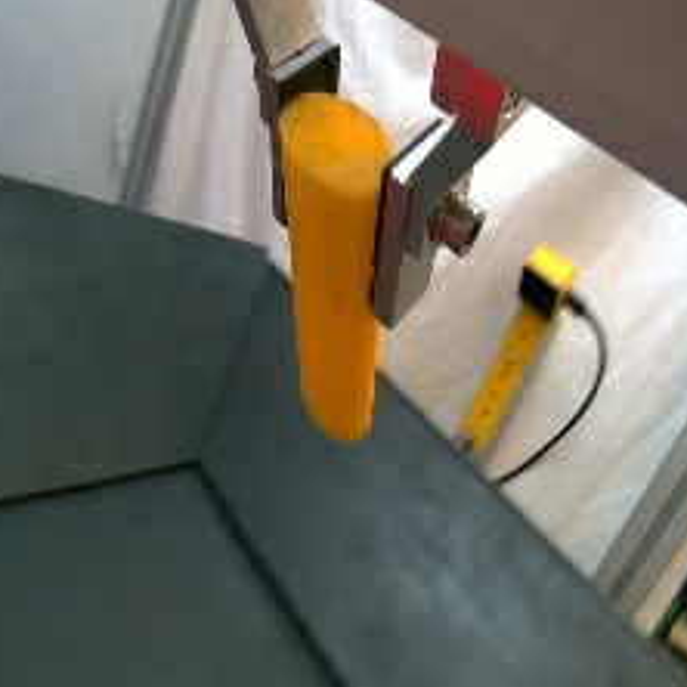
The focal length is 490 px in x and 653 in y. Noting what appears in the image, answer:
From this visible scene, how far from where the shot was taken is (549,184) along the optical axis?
549mm

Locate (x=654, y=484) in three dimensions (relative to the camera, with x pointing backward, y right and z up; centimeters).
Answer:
(-47.2, 29.4, -10.0)

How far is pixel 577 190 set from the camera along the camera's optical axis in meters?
0.536

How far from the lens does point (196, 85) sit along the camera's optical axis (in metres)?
0.882

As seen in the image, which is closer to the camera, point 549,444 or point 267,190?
point 549,444

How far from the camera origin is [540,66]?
70 millimetres

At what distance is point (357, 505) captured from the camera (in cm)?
48.7

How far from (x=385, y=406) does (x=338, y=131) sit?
1.401 feet

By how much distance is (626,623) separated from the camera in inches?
16.74

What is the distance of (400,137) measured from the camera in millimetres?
661

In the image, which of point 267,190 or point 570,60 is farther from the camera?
point 267,190

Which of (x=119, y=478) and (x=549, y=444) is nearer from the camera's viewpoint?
(x=119, y=478)

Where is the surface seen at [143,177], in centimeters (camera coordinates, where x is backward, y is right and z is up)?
(-92.5, -39.1, 24.4)

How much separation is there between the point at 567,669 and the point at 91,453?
17.23 inches

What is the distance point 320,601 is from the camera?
44.7 centimetres

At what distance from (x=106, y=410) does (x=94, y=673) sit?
0.183m

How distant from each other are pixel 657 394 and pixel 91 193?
96.7cm
